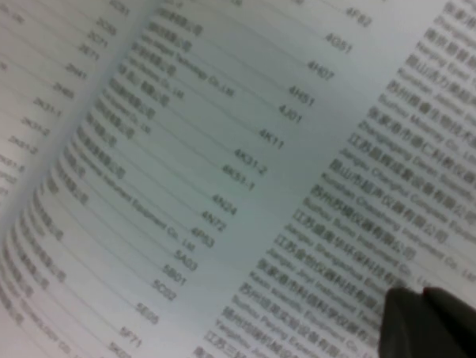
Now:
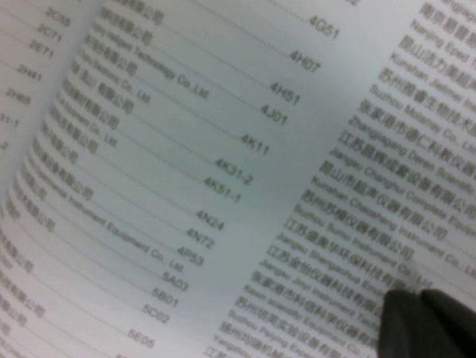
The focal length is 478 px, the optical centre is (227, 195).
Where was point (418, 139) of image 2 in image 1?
[422, 146]
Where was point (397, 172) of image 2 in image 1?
[402, 175]
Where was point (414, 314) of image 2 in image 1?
on the gripper
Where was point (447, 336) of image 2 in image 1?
on the gripper
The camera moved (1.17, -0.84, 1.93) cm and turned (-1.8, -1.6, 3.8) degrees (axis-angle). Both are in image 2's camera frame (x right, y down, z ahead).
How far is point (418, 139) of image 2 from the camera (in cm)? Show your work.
In image 1: (422, 146)
Lens distortion: small
Corrected for the turn = (422, 146) rotated by (1.8, 1.6, -3.8) degrees = (434, 117)
Shift in y = 117 - 139 = -22 px
Pixels from centre = 117 - 195 = -78 px
Depth = (focal length · move down - pixels from centre · move ahead) / shift = (478 · (-0.84) - (-78) · 1.93) / (-22) = (-401.52 - (-150.54)) / (-22) = -250.98 / (-22) = 11.4 cm
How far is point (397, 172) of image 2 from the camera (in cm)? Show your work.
In image 1: (402, 175)
Lens distortion: small
Corrected for the turn = (402, 175) rotated by (1.8, 1.6, -3.8) degrees = (415, 147)
Shift in y = 147 - 172 = -25 px
Pixels from centre = 147 - 195 = -48 px
Depth = (focal length · move down - pixels from centre · move ahead) / shift = (478 · (-0.84) - (-48) · 1.93) / (-25) = (-401.52 - (-92.64)) / (-25) = -308.88 / (-25) = 12.4 cm
